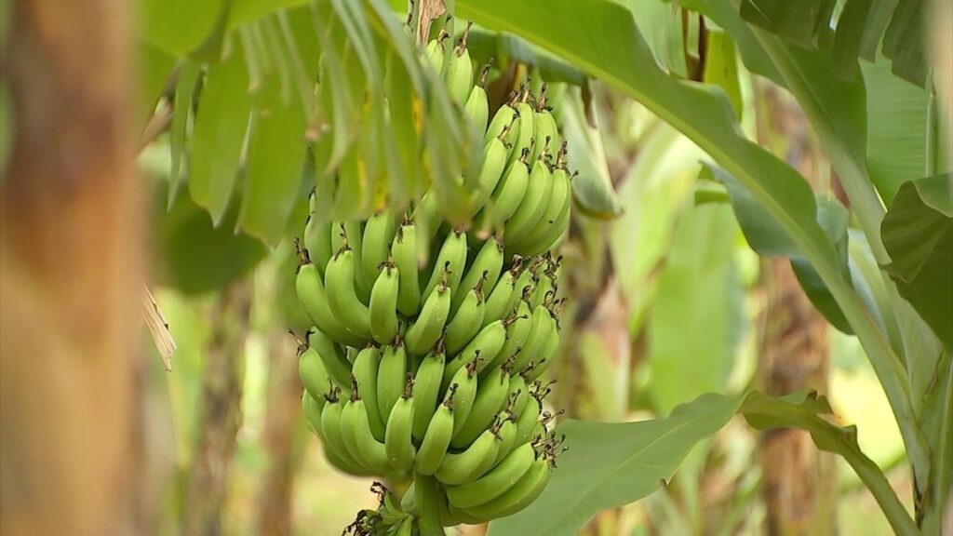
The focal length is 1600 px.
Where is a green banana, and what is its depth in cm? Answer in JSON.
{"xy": [427, 390], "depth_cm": 247.0}
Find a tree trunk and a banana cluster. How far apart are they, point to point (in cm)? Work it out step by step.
Tree trunk: pixel (787, 375), depth: about 448.8 cm
Banana cluster: pixel (445, 324), depth: about 249.8 cm
Difference in the image plane: about 94.5 cm
Depth difference = 448.8 - 249.8 = 199.0 cm
Straight-line distance = sqrt(difference in the image plane^2 + depth difference^2) = sqrt(94.5^2 + 199.0^2) = 220.3 cm
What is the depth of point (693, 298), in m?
5.017
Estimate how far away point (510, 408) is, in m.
2.539
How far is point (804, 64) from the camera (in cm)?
331.1
